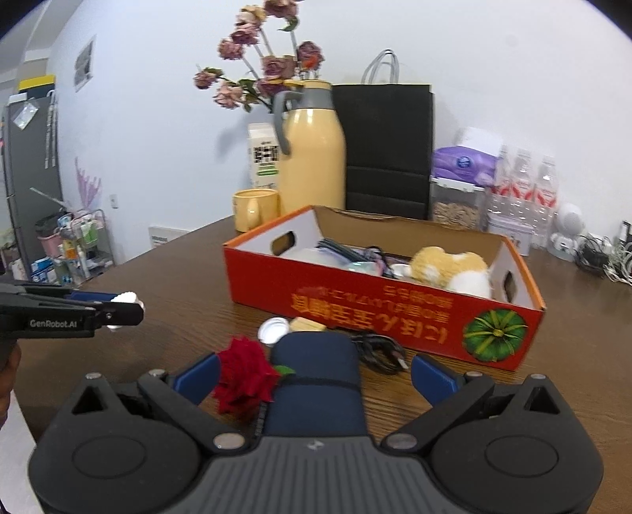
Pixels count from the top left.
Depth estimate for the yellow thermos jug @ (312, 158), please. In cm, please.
52.2 centimeters
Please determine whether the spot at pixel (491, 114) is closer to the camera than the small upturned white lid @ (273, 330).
No
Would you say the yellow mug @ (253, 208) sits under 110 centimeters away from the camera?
Yes
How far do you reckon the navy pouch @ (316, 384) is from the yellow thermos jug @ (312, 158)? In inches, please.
17.7 inches
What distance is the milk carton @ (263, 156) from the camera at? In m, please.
0.646 meters
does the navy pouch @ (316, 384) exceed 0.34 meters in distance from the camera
No
